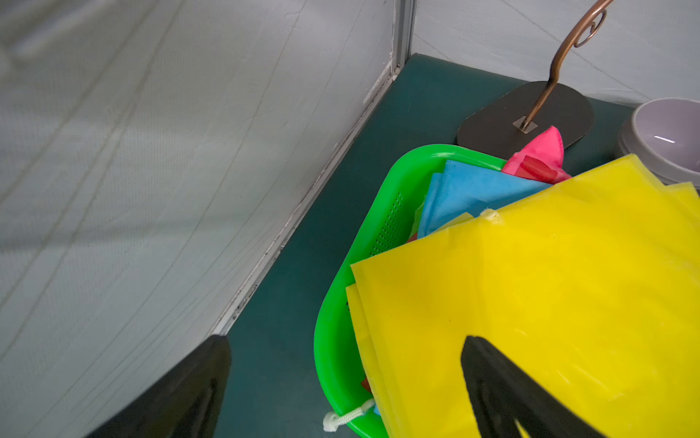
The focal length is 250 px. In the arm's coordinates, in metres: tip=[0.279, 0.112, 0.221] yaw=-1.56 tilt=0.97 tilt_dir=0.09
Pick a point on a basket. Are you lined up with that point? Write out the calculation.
Basket: pixel (385, 229)
Spot straight below the gripper: (360, 354)
Gap right in the image ~ 0.025 m
Gap up in the image ~ 0.110 m
Image right, in the arm's axes = (cos(yaw), sin(yaw)) = (cos(-1.56), sin(-1.56)) = (0.011, -1.000)
Image up, in the arm's axes = (-sin(yaw), cos(yaw)) = (1.000, 0.011)
Move = gap right * image right + gap up * image up = 0.025 * (0.011, -1.000) + 0.110 * (1.000, 0.011) = (0.110, -0.024) m
Goal = tip + move = (0.279, 0.112) + (0.110, -0.024) = (0.389, 0.088) m
Distance to move = sqrt(0.110**2 + (-0.024)**2) = 0.113 m
Lined up (within 0.02 m)? 0.113 >= 0.02, so no
